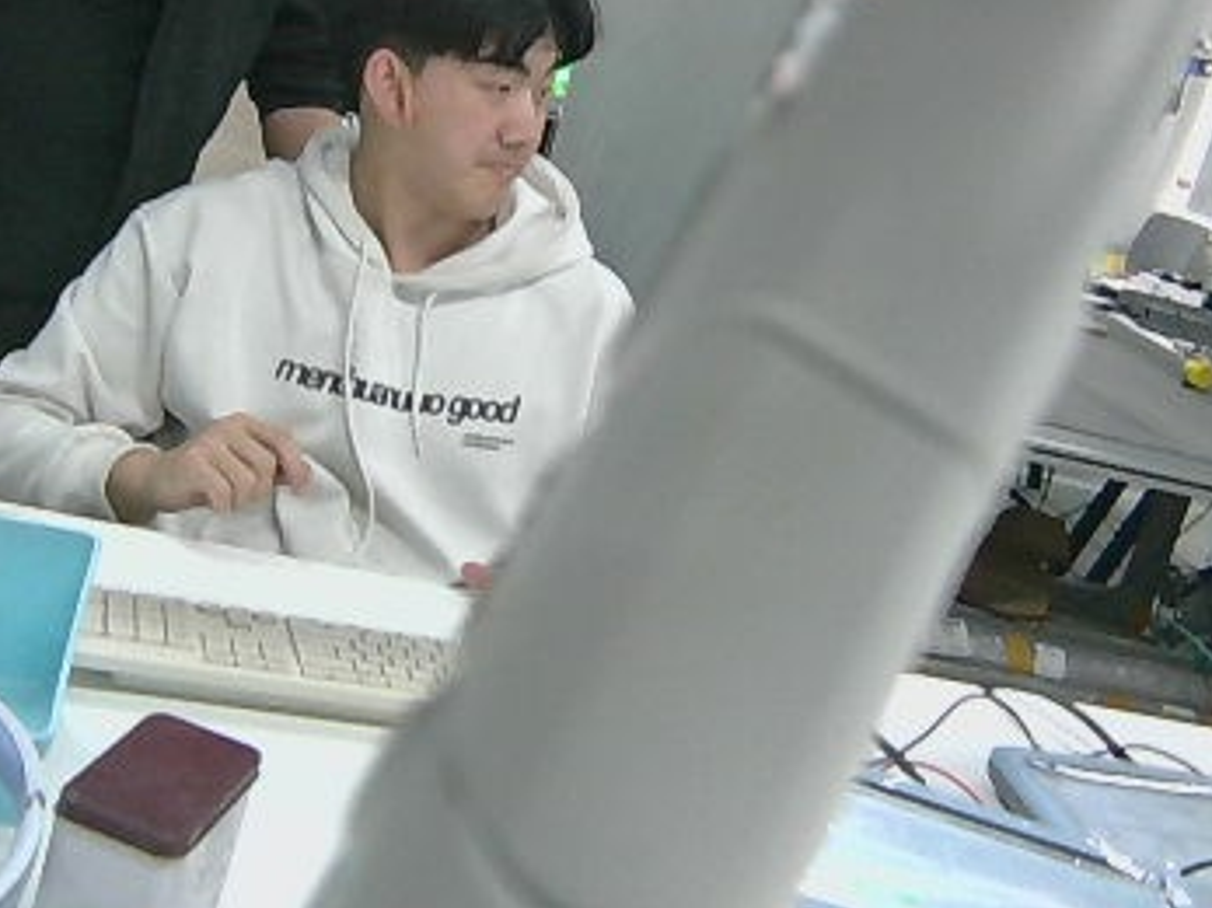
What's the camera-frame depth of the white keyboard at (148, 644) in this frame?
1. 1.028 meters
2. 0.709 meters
1.
